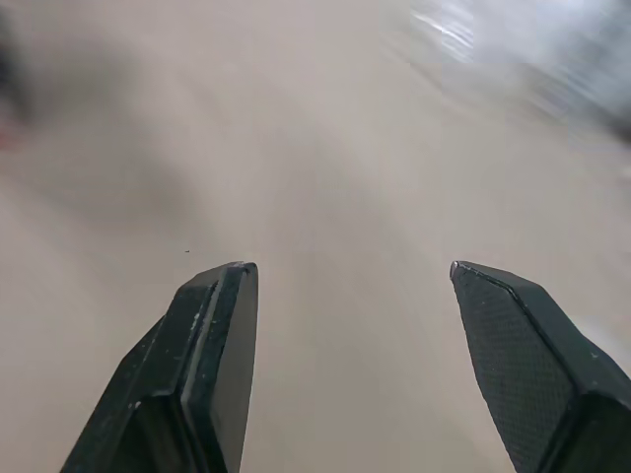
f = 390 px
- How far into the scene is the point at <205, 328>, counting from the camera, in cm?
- Measured from the camera, the point at <205, 328> is 6.6 centimeters away.
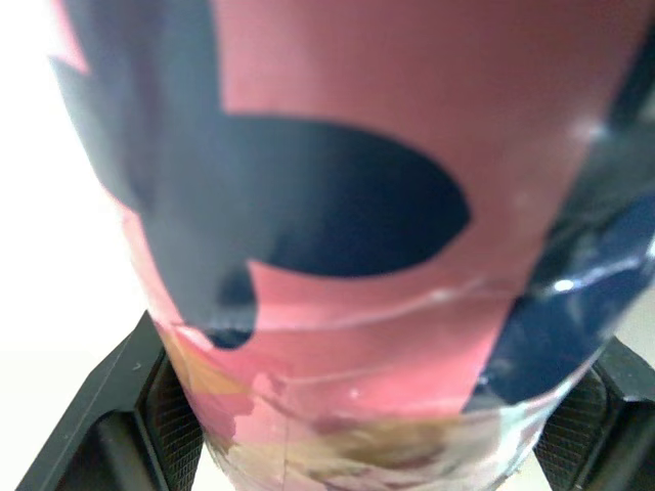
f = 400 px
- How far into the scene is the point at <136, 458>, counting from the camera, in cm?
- Measured from the camera, the point at <136, 458> is 6.2 centimeters away.
